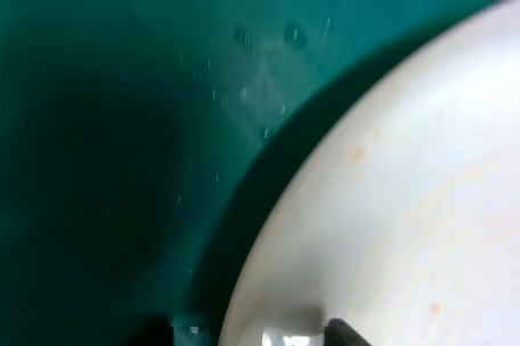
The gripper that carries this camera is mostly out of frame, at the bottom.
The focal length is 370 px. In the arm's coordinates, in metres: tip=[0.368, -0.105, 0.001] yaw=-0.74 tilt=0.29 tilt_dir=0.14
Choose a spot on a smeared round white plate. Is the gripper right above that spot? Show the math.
Smeared round white plate: pixel (451, 228)
Where the gripper would land: (243, 333)
Offset right in the picture ~ 0.059 m
Offset up in the picture ~ 0.026 m
Picture right, in the arm's axes = (cos(yaw), sin(yaw)) = (cos(-0.74), sin(-0.74)) = (0.738, -0.674)
Picture up, in the arm's axes = (-sin(yaw), cos(yaw)) = (0.674, 0.738)
Move = offset right * picture right + offset up * picture up = 0.059 * (0.738, -0.674) + 0.026 * (0.674, 0.738) = (0.061, -0.021) m
Goal = tip + move = (0.368, -0.105) + (0.061, -0.021) = (0.429, -0.126) m
Distance to move = sqrt(0.061**2 + (-0.021)**2) = 0.065 m
Lined up (within 0.02 m)? 0.065 >= 0.02, so no
